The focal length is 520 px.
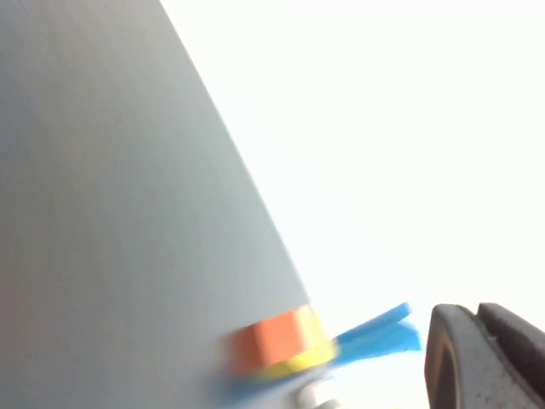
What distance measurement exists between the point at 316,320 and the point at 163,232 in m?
0.190

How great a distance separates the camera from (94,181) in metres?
0.245

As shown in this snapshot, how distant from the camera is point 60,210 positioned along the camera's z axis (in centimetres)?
21.0

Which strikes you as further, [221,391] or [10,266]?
[221,391]

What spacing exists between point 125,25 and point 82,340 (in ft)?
0.860

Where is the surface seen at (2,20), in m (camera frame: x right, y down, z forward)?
(-0.119, -0.083, 0.229)

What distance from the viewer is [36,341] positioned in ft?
0.558

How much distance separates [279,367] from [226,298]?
92mm

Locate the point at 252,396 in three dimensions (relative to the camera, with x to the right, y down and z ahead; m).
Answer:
(-0.014, 0.119, 0.331)

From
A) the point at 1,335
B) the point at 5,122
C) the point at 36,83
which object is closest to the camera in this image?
the point at 1,335

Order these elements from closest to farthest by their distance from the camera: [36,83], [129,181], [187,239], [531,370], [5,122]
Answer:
[531,370]
[5,122]
[36,83]
[129,181]
[187,239]

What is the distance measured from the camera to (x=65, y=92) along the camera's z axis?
254 millimetres

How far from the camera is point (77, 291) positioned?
0.200m

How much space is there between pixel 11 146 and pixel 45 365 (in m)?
0.084

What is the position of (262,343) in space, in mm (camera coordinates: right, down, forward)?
(-9, 100, 385)

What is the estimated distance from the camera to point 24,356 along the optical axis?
163 millimetres

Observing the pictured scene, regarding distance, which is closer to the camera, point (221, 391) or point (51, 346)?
point (51, 346)

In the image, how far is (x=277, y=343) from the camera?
41.8 centimetres

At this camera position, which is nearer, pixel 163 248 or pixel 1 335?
pixel 1 335

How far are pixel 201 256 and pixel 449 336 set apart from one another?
252mm

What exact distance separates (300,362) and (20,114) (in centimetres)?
31.5

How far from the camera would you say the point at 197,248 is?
0.333m

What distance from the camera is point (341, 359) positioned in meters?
0.612
